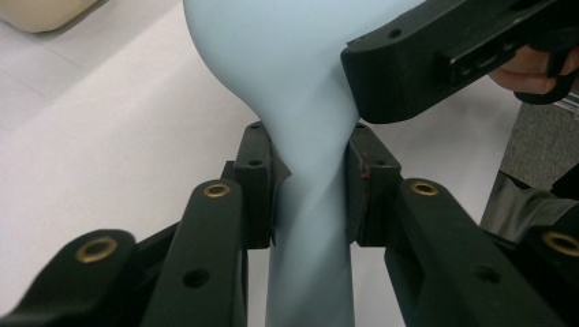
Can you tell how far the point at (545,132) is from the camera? approximately 106.9 cm
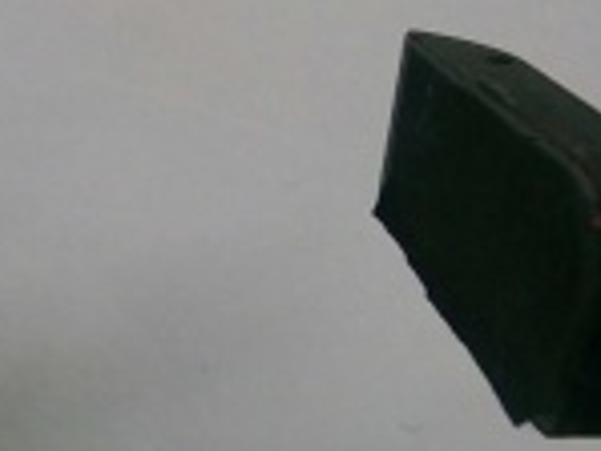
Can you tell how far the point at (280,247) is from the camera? approximately 18.1 cm
